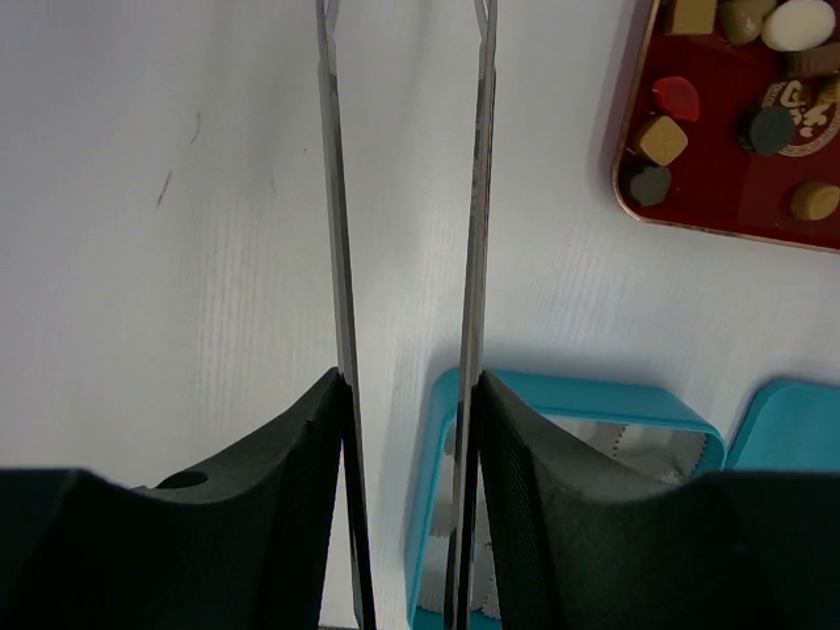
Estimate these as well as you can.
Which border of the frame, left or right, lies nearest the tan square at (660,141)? Right
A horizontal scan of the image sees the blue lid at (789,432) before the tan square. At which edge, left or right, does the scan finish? Left
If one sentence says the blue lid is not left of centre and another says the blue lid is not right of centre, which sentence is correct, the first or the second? The first
